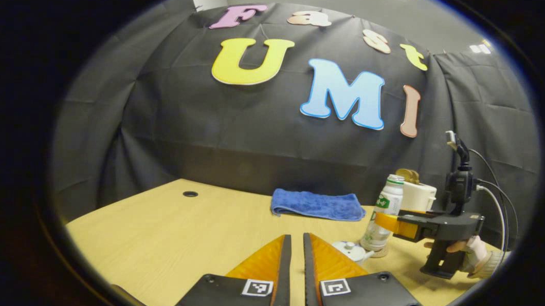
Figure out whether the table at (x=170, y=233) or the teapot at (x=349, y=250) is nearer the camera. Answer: The teapot.
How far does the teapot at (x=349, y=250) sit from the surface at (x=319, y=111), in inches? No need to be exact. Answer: 22 inches.
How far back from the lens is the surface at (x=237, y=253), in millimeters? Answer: 266 millimeters.
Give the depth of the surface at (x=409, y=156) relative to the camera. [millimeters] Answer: 582 millimeters.
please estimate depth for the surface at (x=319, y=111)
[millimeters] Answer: 620 millimeters.
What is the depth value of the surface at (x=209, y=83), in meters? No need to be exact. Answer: 0.61 meters.
